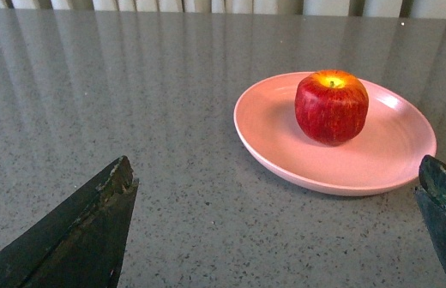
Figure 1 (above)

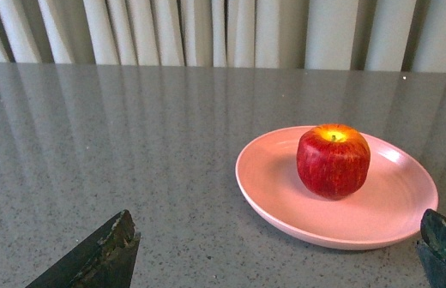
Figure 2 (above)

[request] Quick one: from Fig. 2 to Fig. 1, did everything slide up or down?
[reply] up
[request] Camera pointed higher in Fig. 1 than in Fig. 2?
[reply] no
